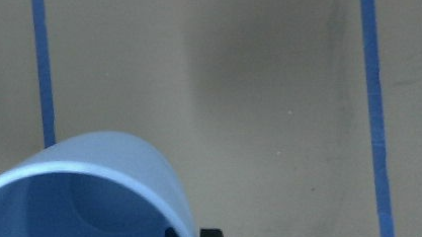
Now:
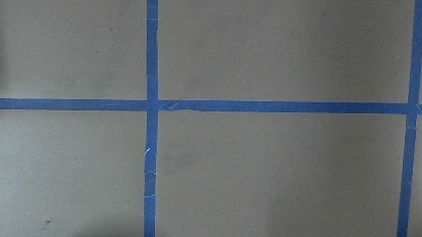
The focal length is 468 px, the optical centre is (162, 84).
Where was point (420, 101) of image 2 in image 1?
out of view
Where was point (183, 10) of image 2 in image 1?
[417, 130]
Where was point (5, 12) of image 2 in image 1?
[201, 152]
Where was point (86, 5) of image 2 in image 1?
[296, 135]
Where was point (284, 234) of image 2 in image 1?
out of view
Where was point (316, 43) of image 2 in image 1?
out of view
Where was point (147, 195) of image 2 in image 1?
out of view
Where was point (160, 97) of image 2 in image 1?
out of view
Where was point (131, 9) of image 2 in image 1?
[350, 135]
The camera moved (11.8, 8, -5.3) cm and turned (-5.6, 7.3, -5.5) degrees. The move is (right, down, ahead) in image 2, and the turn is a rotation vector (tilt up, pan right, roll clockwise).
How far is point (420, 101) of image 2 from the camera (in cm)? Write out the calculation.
In image 1: out of view, so can't triangulate
Depth ≈ 42.5 cm
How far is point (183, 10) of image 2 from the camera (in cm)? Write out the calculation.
In image 1: (417, 130)
Lens distortion: small
With the camera's turn undone = (417, 130) rotated by (5.6, -7.3, 5.5) degrees = (340, 103)
Disparity in x = 340 − 183 = 157 px
Pixels from centre = 340 − 162 = 178 px
Depth = (focal length × move right − pixels from centre × move ahead) ÷ disparity = (468 × 11.8 − 178 × (-5.3)) ÷ 157 = (5522.4 − (-943.4)) ÷ 157 = 6465.8 ÷ 157 = 41.2 cm
